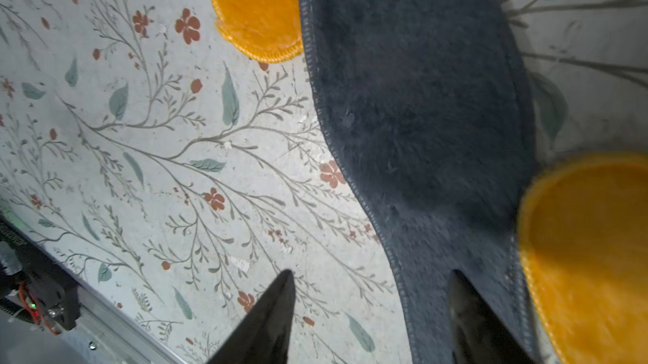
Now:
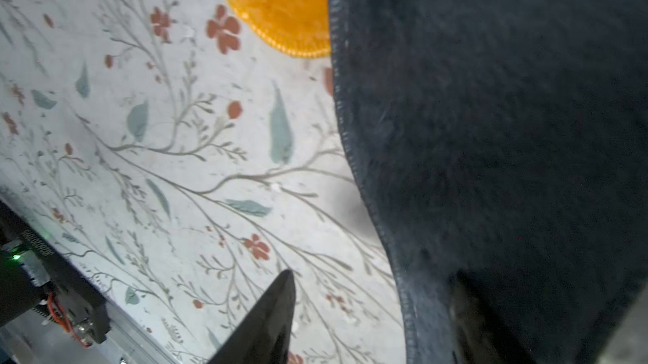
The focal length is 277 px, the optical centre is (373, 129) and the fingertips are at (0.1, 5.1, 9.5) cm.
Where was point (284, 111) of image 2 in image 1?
[232, 84]
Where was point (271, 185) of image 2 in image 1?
[224, 143]
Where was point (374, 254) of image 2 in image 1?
[299, 188]
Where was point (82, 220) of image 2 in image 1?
[60, 203]
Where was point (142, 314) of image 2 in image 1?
[113, 289]
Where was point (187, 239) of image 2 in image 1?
[157, 203]
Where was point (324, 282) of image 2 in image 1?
[266, 220]
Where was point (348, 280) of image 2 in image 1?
[283, 214]
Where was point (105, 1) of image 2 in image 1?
[97, 7]
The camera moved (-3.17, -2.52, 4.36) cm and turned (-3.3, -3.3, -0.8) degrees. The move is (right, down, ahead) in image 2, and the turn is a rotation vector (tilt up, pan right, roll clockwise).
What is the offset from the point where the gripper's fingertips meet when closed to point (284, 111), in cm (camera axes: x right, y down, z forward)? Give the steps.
Match in image 1: (232, 84)
Lens distortion: small
With the camera's turn undone = (232, 84) rotated by (3.3, 3.3, 0.8) degrees = (251, 67)
Disparity in y = 67 - 111 = -44 px
Pixels from centre = 67 - 129 = -62 px
Depth = (focal length × move down - pixels from centre × move ahead) / disparity = (277 × (-2.52) - (-62) × 4.36) / (-44) = (-698.04 - (-270.32)) / (-44) = -427.72 / (-44) = 9.7 cm
Right of the camera = (x - centre x) × depth / focal length = (284 - 373) × 9.7 / 277 = -3.1 cm
Down from the camera = (y - centre y) × depth / focal length = (111 - 129) × 9.7 / 277 = -0.6 cm
From the fingertips = (right, down, depth) - fingertips = (-3.1, -0.6, 9.7) - (0.1, 5.1, 9.5) = (-3.2, -5.7, 0.2) cm
Between the fingers? no
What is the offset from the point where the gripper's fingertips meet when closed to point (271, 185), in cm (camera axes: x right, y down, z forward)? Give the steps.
Match in image 1: (224, 143)
Lens distortion: small
With the camera's turn undone = (224, 143) rotated by (3.3, 3.3, 0.8) degrees = (244, 125)
Disparity in y = 125 - 185 = -60 px
Pixels from centre = 125 - 129 = -4 px
Depth = (focal length × move down - pixels from centre × move ahead) / disparity = (277 × (-2.52) - (-4) × 4.36) / (-60) = (-698.04 - (-17.44)) / (-60) = -680.6 / (-60) = 11.3 cm
Right of the camera ≈ -4.1 cm
Down from the camera ≈ 2.1 cm
From the fingertips = (right, down, depth) - fingertips = (-4.1, 2.1, 11.3) - (0.1, 5.1, 9.5) = (-4.2, -3.0, 1.8) cm
Between the fingers? no
